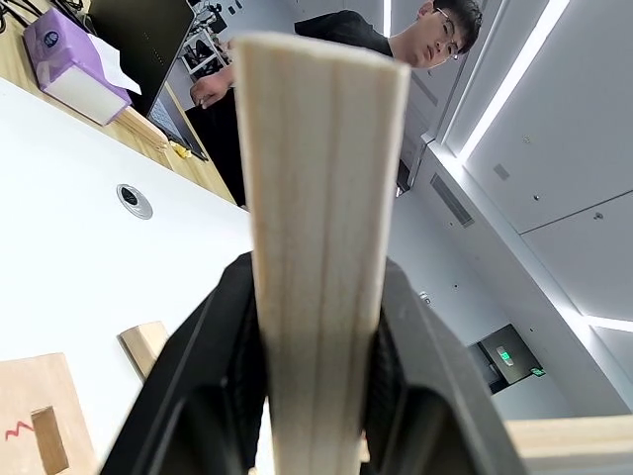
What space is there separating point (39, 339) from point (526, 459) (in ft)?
0.969

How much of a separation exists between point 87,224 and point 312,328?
369 mm

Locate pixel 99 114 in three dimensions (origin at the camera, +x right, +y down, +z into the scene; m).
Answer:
(-0.318, -0.194, 0.442)

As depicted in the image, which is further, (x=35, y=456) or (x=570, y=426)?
(x=35, y=456)

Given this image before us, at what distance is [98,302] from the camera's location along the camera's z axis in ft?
0.938

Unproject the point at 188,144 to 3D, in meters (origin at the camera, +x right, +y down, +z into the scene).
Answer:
(-0.343, -0.273, 0.813)

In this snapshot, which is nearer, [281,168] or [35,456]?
[281,168]

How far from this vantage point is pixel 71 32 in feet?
1.379

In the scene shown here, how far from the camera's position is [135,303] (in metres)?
0.326

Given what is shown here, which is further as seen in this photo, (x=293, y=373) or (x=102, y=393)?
(x=102, y=393)

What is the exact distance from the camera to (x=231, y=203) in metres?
0.891

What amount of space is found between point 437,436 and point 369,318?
0.022 meters

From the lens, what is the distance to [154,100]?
60.0 cm

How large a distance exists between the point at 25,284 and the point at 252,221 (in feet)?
0.927

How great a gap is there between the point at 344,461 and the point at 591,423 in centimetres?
7.1

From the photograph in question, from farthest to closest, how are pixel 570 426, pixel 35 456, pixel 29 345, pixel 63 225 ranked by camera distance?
pixel 63 225 → pixel 29 345 → pixel 35 456 → pixel 570 426

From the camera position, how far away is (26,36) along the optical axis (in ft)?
1.371

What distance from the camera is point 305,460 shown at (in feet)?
0.258

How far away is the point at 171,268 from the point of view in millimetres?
424

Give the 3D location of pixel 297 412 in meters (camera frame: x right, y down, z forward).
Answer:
(-0.004, 0.039, 0.071)

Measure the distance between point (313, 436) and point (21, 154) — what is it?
0.398 metres

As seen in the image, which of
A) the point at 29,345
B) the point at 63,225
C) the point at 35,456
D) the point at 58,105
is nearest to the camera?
the point at 35,456

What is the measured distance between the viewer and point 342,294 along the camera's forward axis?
0.193ft
